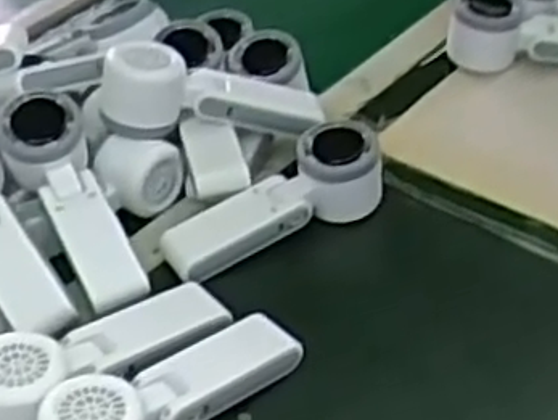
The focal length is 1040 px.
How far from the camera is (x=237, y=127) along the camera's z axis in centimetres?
77.7

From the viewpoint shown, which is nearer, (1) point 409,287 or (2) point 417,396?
(2) point 417,396

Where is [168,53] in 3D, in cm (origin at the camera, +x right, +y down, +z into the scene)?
(-8.0, -11.2, 75.0)

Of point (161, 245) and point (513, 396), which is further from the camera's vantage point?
point (161, 245)

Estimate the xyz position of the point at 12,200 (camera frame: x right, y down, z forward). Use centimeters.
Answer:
(-18.5, -0.7, 72.3)

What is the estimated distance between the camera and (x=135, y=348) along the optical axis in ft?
2.060

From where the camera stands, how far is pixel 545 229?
73.7 cm

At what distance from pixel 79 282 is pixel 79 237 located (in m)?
0.030

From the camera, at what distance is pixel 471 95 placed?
2.879 feet

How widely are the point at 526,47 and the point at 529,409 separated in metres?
0.353

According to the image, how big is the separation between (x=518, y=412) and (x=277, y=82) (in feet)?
1.061

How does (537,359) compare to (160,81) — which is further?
(160,81)

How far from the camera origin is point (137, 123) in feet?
2.449

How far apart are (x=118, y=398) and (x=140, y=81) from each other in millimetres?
253

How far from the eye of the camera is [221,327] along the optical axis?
0.650 meters

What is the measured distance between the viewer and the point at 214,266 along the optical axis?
2.283 feet

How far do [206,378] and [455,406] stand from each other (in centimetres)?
15.3

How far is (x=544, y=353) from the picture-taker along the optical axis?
66.3 cm

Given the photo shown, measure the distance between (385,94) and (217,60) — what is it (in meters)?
0.151

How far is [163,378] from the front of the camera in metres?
0.606

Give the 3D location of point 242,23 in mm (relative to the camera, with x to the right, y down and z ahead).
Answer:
(-30, -154, 860)
